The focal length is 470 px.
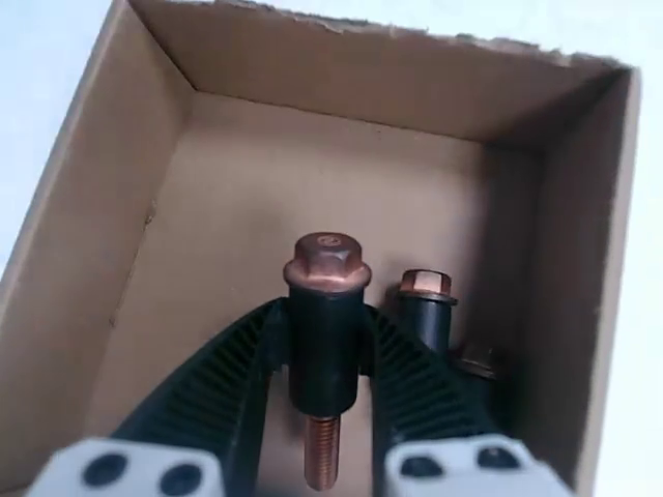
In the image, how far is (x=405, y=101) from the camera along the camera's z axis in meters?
0.180

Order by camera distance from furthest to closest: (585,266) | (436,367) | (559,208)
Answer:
(559,208), (585,266), (436,367)

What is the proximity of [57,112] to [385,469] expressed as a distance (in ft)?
0.696

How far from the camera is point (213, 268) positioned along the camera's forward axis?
0.185 metres

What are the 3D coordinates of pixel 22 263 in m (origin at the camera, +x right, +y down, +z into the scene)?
(-0.095, 0.007, 0.147)

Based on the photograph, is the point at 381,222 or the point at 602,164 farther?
the point at 381,222

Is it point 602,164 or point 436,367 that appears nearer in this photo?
point 436,367

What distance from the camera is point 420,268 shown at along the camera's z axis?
0.576 ft

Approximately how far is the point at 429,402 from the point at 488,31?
0.164m

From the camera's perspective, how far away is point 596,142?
149mm

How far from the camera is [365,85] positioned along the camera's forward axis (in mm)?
177

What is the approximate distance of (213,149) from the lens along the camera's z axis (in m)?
0.199

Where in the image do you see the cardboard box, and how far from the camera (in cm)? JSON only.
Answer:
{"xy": [342, 67], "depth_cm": 17.2}

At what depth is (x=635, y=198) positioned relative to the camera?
17.4 centimetres

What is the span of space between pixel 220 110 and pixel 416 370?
15.0 cm

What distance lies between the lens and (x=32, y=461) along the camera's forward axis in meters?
0.161

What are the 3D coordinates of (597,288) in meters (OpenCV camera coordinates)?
(0.073, 0.013, 0.128)

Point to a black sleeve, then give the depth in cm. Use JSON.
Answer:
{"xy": [323, 357], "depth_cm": 12.2}

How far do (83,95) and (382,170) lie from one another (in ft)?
0.364

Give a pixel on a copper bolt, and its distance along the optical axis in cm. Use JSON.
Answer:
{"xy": [328, 262], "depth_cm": 11.7}
